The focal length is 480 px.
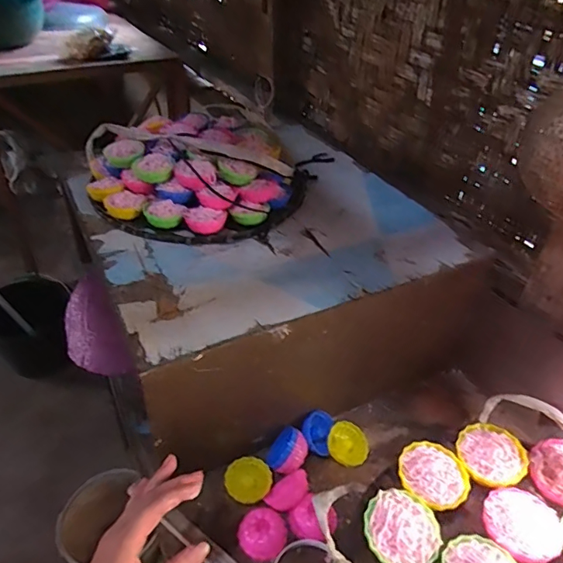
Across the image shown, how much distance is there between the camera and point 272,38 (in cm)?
128.6

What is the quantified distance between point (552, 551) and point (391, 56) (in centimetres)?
94.1

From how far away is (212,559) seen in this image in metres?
0.57

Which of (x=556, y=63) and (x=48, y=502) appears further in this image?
(x=48, y=502)

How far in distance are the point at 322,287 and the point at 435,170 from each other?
0.55 metres

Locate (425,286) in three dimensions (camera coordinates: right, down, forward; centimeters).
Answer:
(19.8, 0.7, 65.8)

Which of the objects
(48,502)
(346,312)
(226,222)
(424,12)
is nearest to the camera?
(346,312)

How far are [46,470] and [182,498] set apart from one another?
3.909ft

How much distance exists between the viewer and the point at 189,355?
0.52 metres

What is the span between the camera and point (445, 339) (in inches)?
29.86

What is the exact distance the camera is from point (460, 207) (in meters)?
0.99

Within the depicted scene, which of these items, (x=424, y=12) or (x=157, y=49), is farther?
(x=157, y=49)

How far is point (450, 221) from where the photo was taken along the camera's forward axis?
3.240 ft

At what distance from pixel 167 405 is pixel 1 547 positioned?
106.9 centimetres

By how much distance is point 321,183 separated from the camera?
2.768ft

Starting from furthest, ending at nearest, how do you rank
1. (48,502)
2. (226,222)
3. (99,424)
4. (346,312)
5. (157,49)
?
(157,49) > (99,424) > (48,502) > (226,222) > (346,312)

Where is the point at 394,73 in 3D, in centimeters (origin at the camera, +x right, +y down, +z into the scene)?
(24.2, -44.6, 102.8)

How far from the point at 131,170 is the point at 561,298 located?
66.9cm

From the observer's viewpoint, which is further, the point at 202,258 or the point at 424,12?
the point at 424,12

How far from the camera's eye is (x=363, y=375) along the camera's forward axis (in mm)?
718

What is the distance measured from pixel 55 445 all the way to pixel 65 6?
68.86 inches

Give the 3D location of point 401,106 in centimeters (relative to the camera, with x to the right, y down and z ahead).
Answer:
(25.7, -37.6, 103.0)

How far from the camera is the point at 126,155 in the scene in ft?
2.42
